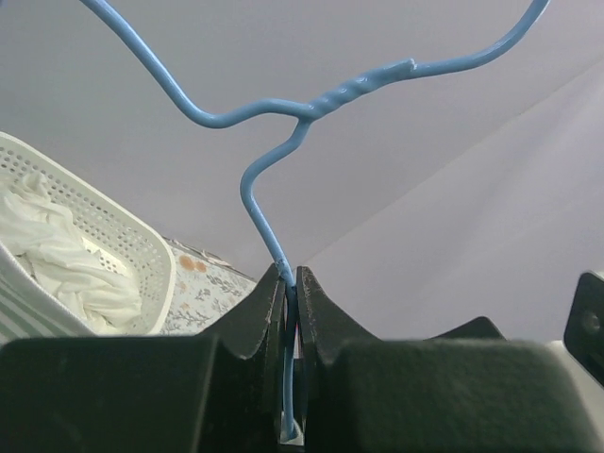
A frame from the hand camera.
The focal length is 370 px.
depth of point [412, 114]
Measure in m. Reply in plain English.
That's 0.741 m.
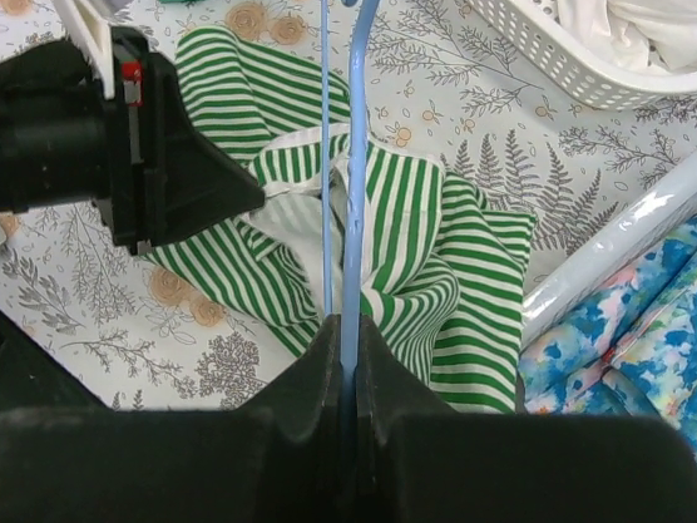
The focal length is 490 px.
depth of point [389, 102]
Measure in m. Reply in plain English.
That's 0.405 m.
